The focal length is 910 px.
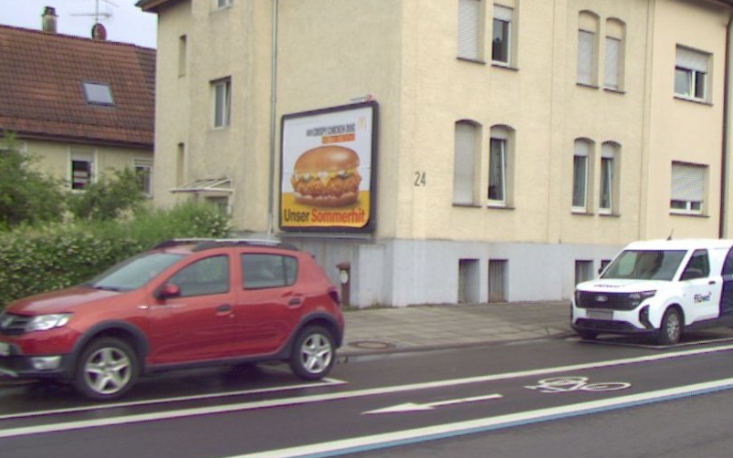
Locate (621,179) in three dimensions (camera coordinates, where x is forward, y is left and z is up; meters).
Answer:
(24.21, -6.80, 1.28)

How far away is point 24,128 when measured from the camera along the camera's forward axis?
33.8 metres

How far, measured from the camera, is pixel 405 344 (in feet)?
47.0

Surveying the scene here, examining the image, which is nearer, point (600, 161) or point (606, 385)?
point (606, 385)

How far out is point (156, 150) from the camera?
2864cm

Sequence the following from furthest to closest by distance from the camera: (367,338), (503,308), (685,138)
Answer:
1. (685,138)
2. (503,308)
3. (367,338)

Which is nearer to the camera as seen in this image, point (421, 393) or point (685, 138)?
point (421, 393)

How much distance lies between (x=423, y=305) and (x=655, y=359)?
7256mm

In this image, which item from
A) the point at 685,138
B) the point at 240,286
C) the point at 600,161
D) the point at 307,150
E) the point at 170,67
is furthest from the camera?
the point at 170,67

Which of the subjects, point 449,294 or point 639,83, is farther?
point 639,83

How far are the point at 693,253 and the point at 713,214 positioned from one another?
11826 millimetres

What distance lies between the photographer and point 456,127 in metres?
20.2

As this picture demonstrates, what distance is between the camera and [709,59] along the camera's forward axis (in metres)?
26.6

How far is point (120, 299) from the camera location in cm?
919

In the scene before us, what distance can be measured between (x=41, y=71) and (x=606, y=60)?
2299 cm

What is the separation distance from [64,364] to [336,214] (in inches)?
480

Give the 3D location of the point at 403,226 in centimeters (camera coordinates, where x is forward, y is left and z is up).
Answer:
(1921, -78, 5)

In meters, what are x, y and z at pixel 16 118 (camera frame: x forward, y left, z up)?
(33.96, 13.07, 3.97)

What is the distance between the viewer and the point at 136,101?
37843mm

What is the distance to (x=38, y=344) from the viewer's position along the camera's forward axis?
8.78 m

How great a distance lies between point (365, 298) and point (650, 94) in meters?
10.8

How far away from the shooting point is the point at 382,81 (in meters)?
19.6

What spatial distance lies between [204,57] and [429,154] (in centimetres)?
811
